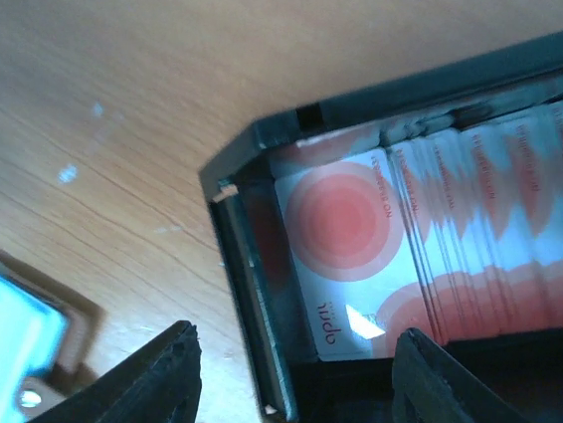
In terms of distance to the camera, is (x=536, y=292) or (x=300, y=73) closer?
(x=536, y=292)

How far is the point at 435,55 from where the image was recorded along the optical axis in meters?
0.17

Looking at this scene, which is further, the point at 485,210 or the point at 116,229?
the point at 116,229

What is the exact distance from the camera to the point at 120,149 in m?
0.21

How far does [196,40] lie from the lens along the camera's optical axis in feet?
0.66

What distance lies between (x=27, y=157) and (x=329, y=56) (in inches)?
6.97

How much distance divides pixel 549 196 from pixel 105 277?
218mm

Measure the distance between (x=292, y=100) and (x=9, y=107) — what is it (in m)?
0.16

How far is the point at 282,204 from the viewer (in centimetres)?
18.5

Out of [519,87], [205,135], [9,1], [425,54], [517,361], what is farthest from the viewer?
[9,1]

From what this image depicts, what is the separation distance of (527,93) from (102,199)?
0.663 feet

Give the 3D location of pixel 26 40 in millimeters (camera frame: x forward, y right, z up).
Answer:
(221, -143, 96)

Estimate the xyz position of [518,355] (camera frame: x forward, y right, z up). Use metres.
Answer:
(0.155, 0.097, -0.059)

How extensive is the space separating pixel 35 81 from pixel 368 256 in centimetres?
20.6

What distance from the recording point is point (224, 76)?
7.76 inches

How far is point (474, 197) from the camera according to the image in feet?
0.52

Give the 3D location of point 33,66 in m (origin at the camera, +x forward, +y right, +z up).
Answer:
(0.220, -0.139, 0.082)

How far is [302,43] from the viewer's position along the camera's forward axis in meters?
0.19

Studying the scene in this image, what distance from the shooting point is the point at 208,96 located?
0.20 metres

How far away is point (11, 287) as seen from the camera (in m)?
0.21

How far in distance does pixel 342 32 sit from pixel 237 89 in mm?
58

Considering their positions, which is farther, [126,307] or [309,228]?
[126,307]

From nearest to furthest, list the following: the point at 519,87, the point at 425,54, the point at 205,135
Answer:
the point at 519,87
the point at 425,54
the point at 205,135
